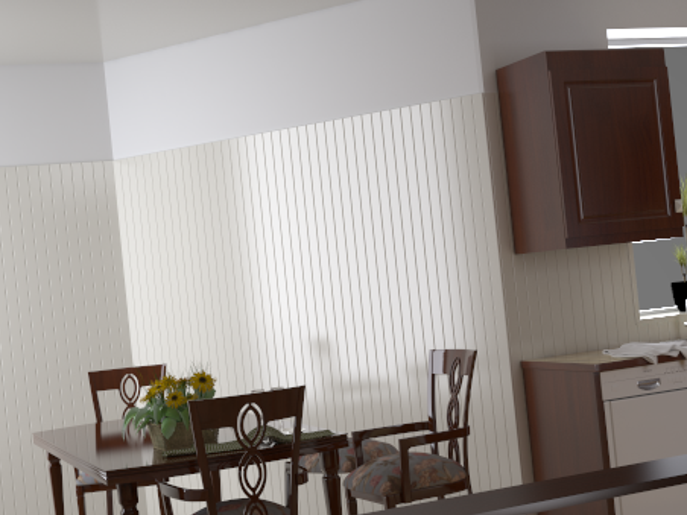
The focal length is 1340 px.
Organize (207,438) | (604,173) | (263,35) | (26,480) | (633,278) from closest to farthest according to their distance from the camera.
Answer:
(207,438) → (604,173) → (633,278) → (263,35) → (26,480)

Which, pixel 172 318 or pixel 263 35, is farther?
pixel 172 318

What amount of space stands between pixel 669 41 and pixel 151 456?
11.0 feet

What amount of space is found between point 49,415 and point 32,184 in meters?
1.14

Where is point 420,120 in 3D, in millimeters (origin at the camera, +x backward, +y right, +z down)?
(-5762, 332, -588)

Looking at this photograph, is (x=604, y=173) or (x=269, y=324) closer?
(x=604, y=173)

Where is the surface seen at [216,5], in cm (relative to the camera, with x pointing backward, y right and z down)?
(-579, -54, -108)

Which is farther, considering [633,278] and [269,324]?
[269,324]

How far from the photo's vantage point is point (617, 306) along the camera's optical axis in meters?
5.74

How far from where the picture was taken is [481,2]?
5592mm

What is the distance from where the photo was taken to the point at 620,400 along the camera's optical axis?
16.6ft

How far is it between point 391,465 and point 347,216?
174 cm

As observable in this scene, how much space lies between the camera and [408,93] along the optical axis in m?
5.80

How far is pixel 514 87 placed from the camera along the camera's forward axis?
545cm

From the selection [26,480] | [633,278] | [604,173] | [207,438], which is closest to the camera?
[207,438]

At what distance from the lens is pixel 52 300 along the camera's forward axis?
678cm

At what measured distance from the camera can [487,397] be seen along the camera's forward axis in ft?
18.5

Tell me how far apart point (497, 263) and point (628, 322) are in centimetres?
68

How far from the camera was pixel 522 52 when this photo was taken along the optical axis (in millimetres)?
5645

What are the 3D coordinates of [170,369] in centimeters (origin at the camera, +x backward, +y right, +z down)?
(-674, -84, 55)

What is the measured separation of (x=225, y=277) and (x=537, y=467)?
6.03ft

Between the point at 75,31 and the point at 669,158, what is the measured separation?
105 inches

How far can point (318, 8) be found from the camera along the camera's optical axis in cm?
603
